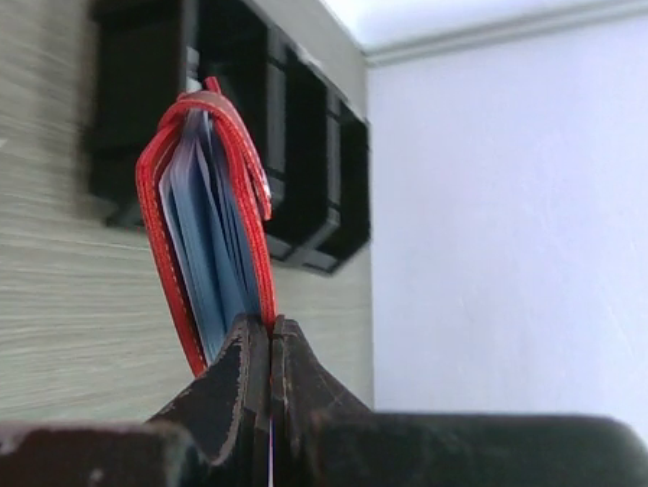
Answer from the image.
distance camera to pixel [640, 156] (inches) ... 32.3
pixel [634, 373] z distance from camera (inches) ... 30.9
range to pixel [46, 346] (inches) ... 12.3
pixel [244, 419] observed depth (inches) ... 2.9
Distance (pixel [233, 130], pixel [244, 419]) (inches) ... 3.4
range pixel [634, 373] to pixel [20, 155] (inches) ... 31.1
